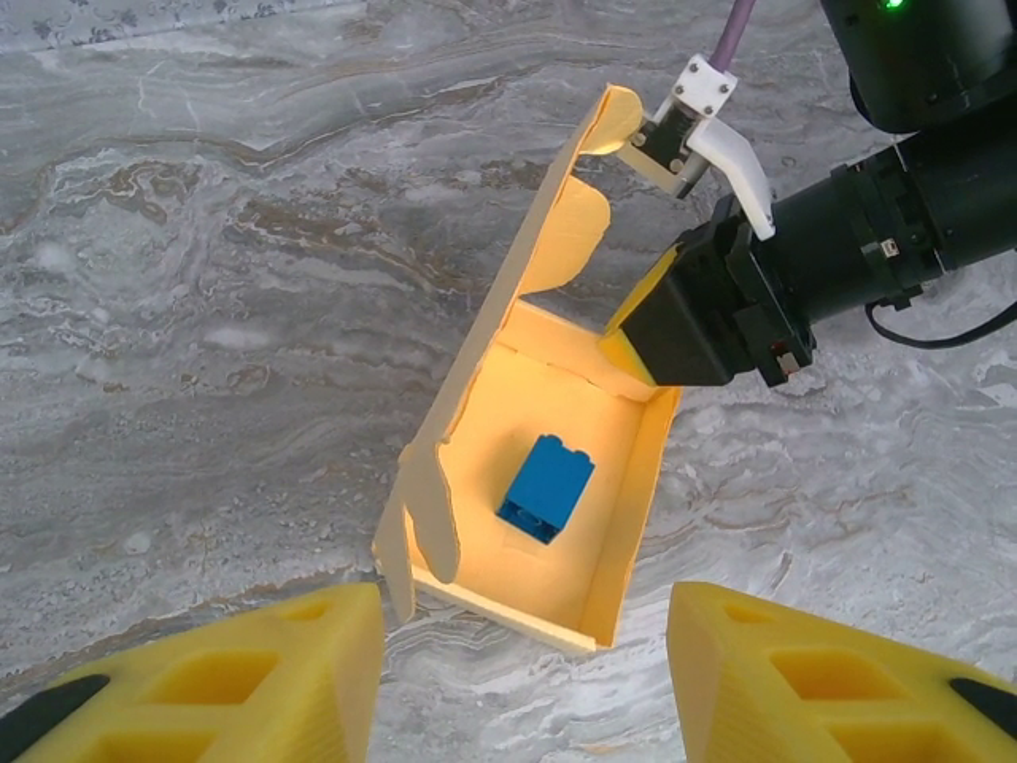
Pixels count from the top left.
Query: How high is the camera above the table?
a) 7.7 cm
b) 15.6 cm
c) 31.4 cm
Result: c) 31.4 cm
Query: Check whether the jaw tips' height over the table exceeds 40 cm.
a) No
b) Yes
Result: a) No
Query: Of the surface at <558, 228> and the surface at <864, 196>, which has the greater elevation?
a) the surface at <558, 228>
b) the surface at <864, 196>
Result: b) the surface at <864, 196>
